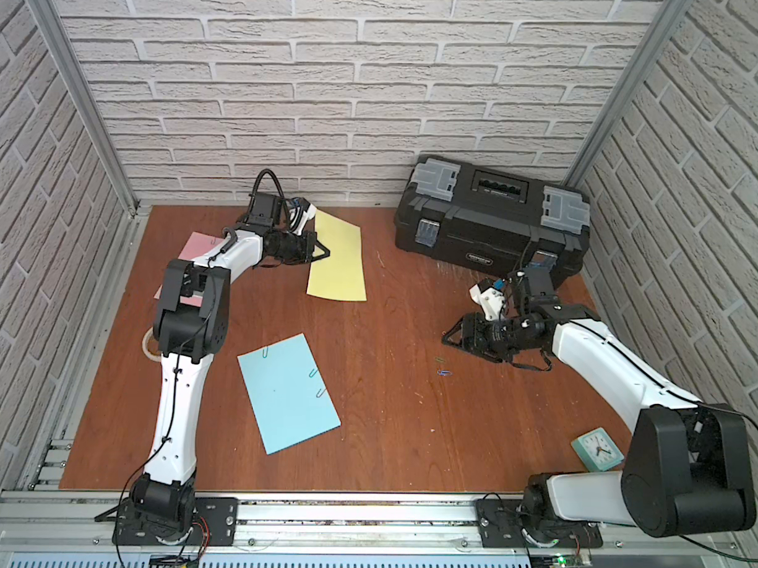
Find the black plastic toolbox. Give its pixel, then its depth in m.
(435, 187), 1.025 m
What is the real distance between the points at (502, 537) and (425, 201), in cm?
64.1
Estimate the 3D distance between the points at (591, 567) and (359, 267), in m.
0.69
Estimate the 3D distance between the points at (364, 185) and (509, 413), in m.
0.65
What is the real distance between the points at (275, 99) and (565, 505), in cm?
92.5
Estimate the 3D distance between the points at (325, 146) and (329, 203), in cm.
18.0
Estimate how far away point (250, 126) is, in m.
1.09
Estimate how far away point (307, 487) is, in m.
0.80
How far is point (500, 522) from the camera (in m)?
0.75
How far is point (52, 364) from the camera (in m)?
0.92
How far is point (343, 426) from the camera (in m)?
0.86
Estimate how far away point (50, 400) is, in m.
0.92
